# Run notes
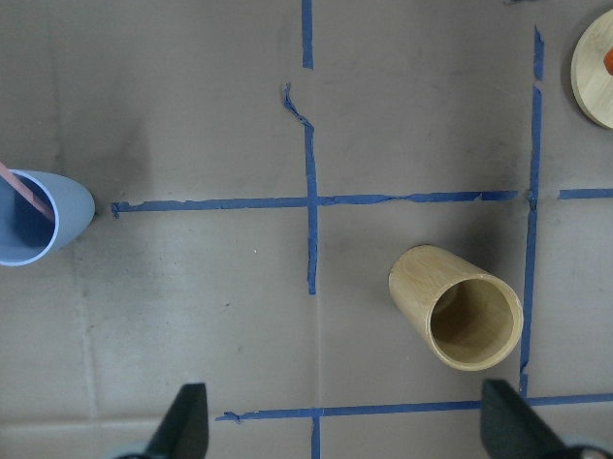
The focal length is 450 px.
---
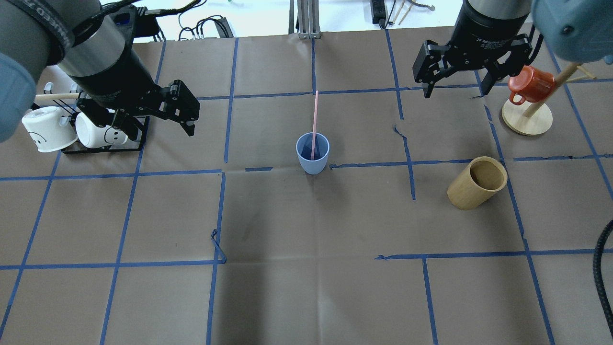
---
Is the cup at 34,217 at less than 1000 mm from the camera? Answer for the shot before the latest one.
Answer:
yes
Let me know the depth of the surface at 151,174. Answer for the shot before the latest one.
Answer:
464 mm
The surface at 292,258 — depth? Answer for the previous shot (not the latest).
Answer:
482 mm
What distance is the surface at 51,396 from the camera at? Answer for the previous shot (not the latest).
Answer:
498 mm
